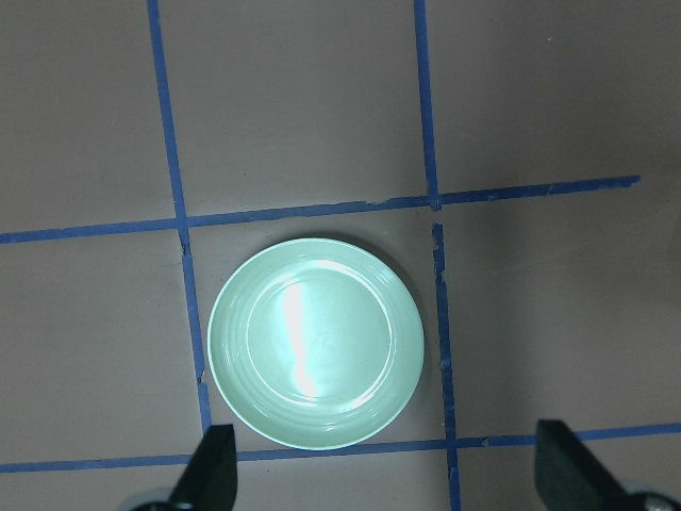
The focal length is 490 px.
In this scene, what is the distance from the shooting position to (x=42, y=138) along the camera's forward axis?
1.557 ft

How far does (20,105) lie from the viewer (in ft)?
1.547

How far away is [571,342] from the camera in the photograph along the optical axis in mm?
473

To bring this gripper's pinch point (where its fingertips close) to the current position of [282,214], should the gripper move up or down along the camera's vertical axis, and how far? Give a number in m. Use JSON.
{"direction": "up", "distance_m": 0.097}

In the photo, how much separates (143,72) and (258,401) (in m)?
0.334

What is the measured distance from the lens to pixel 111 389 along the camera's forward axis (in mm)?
503

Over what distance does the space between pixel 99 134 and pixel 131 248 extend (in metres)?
0.113

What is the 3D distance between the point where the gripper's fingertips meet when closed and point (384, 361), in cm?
32.4

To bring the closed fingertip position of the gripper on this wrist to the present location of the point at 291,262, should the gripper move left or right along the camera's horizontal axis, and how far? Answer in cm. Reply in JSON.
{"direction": "left", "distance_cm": 6.4}

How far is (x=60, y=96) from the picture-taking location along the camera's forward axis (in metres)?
0.469

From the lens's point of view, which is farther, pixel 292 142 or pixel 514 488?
pixel 514 488

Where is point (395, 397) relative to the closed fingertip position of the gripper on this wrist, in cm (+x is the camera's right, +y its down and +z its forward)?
(3.7, 8.0, 31.5)

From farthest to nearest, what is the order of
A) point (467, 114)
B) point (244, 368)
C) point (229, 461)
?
point (244, 368), point (467, 114), point (229, 461)

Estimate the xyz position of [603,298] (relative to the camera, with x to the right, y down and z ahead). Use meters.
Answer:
(0.246, 0.042, 0.467)

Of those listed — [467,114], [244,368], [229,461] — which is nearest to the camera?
[229,461]

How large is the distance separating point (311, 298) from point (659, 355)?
1.111 feet

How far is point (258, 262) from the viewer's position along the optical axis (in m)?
0.469

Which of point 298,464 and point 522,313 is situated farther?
point 298,464

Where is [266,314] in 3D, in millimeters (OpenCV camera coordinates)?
(-77, 59, 481)

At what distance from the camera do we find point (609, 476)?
0.116m

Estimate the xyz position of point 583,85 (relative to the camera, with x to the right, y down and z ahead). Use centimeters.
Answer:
(21.6, -15.3, 44.4)

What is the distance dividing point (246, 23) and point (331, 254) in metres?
0.227

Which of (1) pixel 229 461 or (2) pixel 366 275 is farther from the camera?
(2) pixel 366 275

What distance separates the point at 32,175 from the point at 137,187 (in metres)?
0.106

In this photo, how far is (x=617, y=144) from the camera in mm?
449

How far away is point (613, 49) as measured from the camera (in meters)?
0.439

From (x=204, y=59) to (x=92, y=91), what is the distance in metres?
0.113
